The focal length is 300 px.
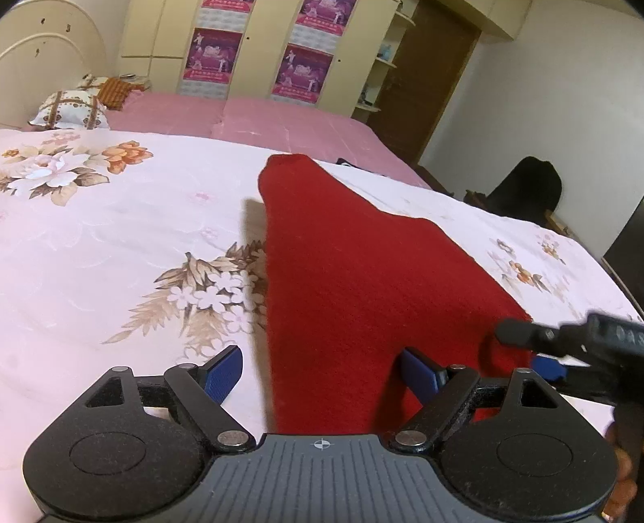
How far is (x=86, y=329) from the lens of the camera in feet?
0.468

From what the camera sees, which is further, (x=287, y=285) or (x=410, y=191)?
(x=410, y=191)

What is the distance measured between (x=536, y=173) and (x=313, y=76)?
194.5cm

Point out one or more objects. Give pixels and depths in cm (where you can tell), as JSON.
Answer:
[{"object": "red knit garment", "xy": [346, 274]}, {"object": "dark chair", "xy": [525, 188], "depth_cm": 196.5}, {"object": "floral bedspread", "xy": [119, 224], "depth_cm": 21.7}]

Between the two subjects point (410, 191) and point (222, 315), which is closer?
point (222, 315)

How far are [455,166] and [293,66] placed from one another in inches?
77.24

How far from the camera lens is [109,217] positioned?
0.218m

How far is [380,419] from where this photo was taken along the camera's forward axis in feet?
0.420

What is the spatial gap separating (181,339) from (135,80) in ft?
8.119

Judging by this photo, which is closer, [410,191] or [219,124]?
[410,191]

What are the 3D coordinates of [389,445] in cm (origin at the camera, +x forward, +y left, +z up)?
(5.9, -1.6, -4.2)

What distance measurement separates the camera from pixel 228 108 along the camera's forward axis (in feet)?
4.651

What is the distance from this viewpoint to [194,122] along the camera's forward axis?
4.081ft

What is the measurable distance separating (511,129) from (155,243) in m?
3.019

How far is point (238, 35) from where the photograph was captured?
1.773 metres

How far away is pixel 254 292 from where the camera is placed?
0.218m

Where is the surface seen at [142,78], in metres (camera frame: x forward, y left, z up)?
(1.729, 1.388, 1.446)

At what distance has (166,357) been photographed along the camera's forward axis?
0.154 m
